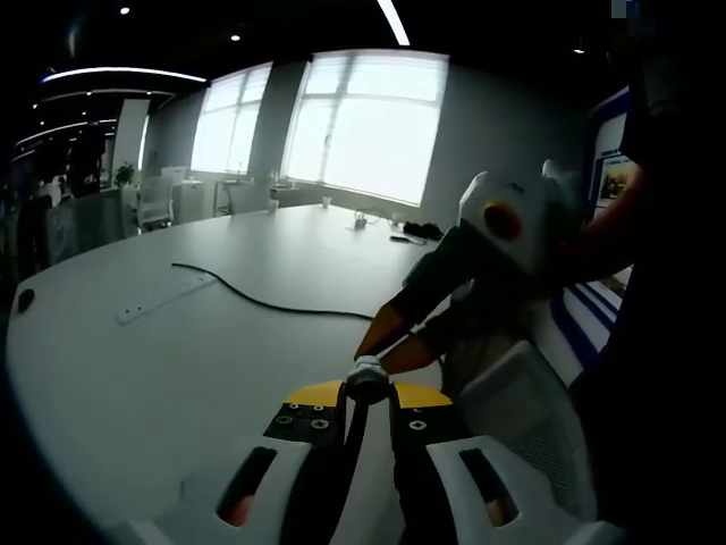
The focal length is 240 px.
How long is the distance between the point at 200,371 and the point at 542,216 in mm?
443

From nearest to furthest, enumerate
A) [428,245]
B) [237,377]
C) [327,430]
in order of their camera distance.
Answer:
[327,430]
[237,377]
[428,245]

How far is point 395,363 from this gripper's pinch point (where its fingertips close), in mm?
44

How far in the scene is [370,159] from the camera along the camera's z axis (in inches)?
97.20

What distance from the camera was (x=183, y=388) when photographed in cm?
24.3

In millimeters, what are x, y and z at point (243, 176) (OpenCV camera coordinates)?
(-1943, -1533, 3183)

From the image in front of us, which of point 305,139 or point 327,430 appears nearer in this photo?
point 327,430

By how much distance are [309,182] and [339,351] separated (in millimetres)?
2777

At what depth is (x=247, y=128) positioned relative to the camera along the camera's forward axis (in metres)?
2.979

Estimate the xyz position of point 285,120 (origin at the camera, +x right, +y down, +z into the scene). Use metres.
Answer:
(-1.130, -2.115, 2.682)

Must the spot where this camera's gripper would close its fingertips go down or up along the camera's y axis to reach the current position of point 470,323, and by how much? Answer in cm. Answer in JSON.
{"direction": "up", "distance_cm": 2.4}

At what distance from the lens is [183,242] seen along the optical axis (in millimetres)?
711

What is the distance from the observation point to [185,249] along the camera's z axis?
0.663 m

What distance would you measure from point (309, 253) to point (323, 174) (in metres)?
2.227

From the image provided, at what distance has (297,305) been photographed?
53.0 cm

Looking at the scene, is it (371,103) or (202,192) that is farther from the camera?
(202,192)

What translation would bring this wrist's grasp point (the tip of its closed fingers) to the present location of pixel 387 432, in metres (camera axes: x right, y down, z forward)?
(0.024, 0.159, 0.164)

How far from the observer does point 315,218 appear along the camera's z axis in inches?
58.27

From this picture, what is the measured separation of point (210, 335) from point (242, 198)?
1275 millimetres

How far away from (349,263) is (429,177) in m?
1.780

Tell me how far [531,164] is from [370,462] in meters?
2.518

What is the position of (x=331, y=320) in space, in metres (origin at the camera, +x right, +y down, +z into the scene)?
(-0.076, 0.100, 0.508)

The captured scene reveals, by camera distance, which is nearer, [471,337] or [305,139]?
[471,337]

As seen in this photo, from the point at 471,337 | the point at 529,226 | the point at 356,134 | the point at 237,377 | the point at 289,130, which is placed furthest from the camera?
the point at 289,130

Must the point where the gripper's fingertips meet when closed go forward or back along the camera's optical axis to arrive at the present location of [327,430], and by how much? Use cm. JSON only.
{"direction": "back", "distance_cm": 4.6}

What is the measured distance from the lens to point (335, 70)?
228.3 centimetres

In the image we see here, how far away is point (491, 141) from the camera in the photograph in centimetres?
183.3
